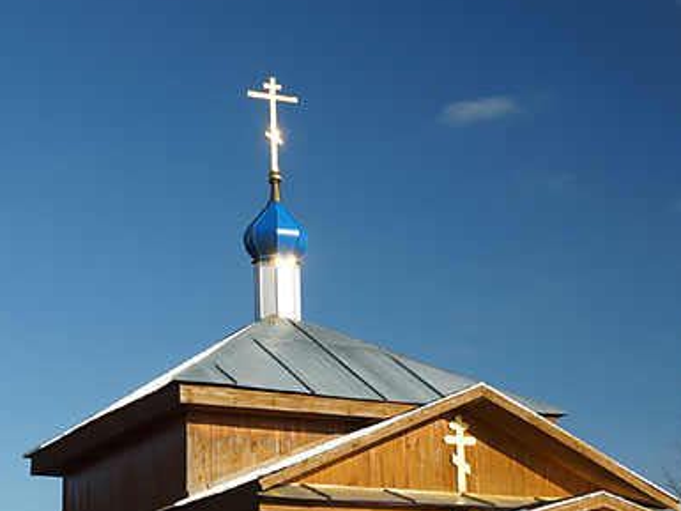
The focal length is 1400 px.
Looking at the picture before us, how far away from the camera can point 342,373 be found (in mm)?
18769

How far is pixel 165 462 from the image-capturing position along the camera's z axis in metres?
17.9

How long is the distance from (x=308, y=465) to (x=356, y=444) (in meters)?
0.71

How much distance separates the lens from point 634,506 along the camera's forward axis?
48.3ft

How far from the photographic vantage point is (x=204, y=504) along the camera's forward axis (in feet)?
52.4

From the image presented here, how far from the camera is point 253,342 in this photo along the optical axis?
63.3 feet

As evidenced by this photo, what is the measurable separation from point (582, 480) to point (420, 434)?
8.29 feet

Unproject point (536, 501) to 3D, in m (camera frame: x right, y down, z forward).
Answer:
(2.43, 3.05, 17.13)

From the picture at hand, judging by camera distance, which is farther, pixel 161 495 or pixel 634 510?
pixel 161 495

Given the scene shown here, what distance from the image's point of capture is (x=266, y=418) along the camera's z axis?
17.7 meters

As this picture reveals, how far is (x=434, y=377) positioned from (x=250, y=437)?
326 centimetres

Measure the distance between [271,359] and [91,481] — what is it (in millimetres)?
3932

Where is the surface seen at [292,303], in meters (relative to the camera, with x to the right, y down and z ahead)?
(-0.71, 0.73, 21.12)

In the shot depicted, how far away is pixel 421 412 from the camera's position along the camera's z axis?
16.4 m

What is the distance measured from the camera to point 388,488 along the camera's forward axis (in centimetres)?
1633

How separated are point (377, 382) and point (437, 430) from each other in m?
2.14

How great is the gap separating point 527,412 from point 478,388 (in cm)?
71

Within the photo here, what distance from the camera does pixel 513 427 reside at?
17263 mm

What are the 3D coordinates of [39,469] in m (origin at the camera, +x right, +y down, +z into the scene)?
(-4.65, 3.34, 21.98)
